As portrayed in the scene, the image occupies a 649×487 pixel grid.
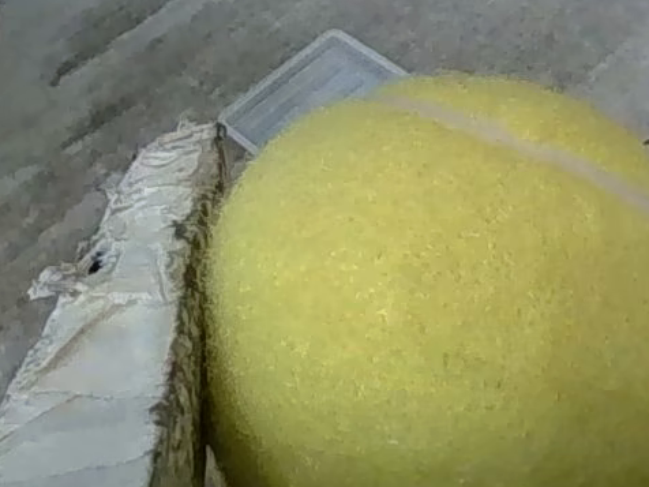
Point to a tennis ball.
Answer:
[464, 349]

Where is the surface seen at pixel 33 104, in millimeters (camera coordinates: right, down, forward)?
(-324, -155, 982)

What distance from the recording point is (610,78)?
91.1 centimetres

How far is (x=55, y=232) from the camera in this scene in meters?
0.886

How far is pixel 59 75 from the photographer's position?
3.284 feet

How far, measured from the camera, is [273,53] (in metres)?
0.982

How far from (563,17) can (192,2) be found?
0.436m

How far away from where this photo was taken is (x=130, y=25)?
103.3 centimetres

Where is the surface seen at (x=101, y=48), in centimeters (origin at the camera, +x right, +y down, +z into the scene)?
(-25.9, -22.6, 101.8)

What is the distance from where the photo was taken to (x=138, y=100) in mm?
969

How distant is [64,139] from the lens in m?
0.949

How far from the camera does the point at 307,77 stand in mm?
955
